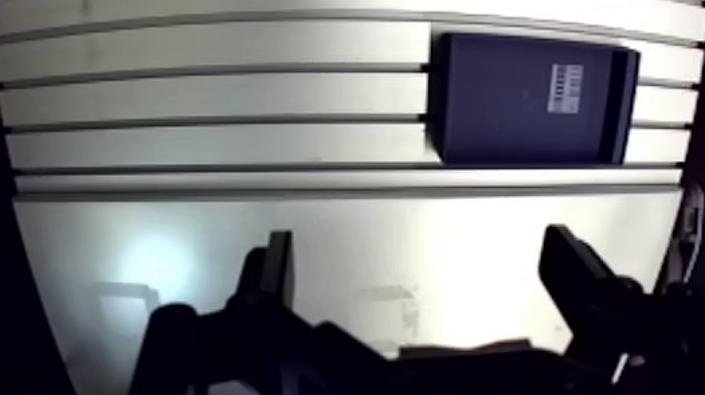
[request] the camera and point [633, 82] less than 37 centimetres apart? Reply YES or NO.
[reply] NO
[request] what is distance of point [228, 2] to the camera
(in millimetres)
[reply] 437 millimetres, roughly.
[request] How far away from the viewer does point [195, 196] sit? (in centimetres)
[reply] It's 50.7 centimetres away.
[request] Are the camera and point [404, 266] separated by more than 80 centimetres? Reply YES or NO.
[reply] NO
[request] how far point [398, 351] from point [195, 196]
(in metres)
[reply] I get 0.305 metres.
